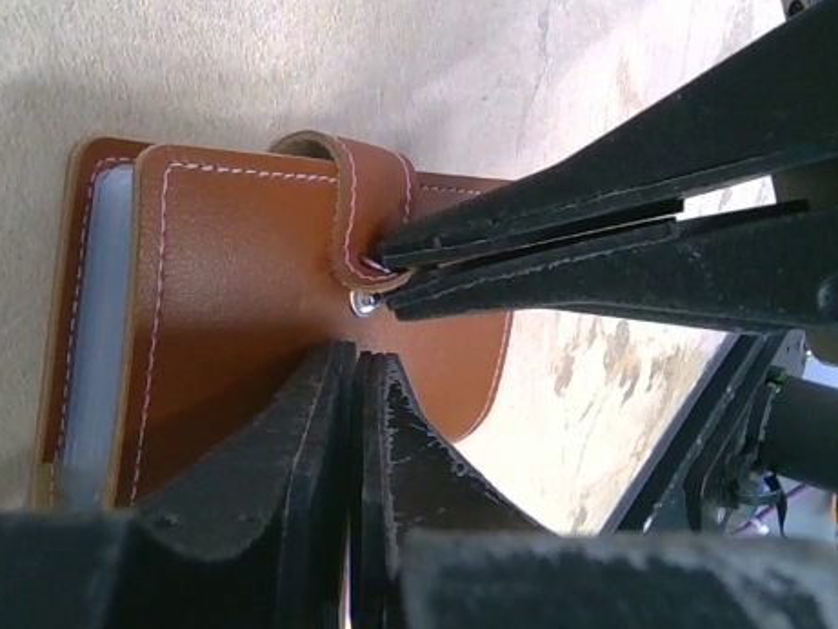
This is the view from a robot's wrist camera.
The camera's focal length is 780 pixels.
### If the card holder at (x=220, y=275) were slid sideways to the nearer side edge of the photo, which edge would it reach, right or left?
left

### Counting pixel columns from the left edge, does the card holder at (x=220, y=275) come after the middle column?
no

